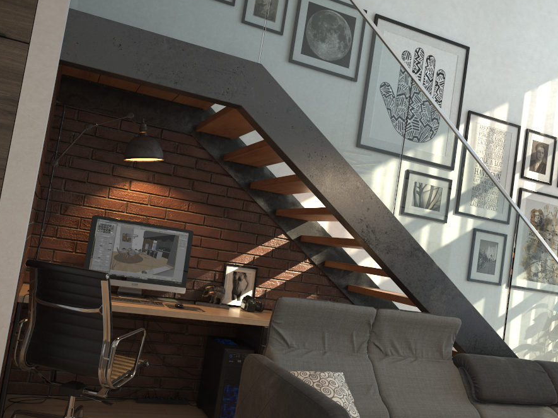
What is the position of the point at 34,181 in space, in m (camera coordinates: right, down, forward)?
(-1.13, -0.13, 2.61)

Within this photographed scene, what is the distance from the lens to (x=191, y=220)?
4.27 meters

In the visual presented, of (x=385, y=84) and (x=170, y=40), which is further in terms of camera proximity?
(x=385, y=84)

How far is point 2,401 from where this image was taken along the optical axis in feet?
10.6

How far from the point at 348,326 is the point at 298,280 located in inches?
53.5

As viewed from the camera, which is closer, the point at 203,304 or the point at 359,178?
the point at 359,178

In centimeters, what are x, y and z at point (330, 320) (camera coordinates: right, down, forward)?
(29, 64, 321)

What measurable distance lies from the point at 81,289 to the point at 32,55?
116cm

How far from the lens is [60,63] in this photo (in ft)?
9.43

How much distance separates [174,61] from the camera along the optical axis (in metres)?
3.02

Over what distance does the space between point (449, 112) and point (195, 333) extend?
9.93 ft

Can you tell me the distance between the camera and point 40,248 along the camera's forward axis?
387 cm

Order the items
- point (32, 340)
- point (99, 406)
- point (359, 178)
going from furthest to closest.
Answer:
point (99, 406) > point (359, 178) > point (32, 340)

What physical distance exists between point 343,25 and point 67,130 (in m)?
2.03

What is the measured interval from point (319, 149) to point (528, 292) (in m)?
1.95

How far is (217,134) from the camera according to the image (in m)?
4.28

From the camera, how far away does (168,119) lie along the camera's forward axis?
4198mm

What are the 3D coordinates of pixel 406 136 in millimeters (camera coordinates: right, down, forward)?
(829, -472, 3635)

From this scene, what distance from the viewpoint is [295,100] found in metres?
3.34

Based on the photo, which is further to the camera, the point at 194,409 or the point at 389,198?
the point at 194,409

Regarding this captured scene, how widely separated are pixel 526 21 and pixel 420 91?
269 centimetres

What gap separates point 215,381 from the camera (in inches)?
151

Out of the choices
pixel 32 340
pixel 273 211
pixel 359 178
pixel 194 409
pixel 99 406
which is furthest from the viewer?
pixel 273 211
